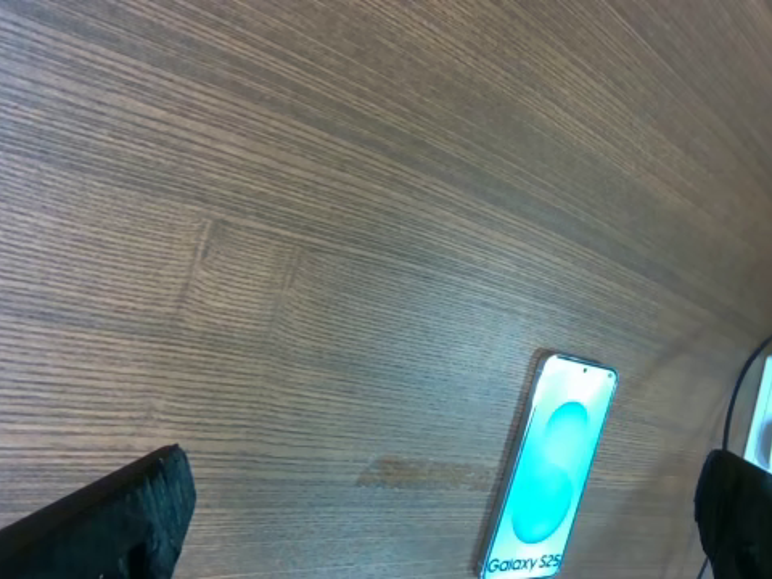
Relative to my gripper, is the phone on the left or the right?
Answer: With the gripper as reference, the phone sits to the right.
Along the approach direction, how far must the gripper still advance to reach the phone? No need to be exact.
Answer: The gripper's remaining advance to be level with the phone is 0.20 metres.
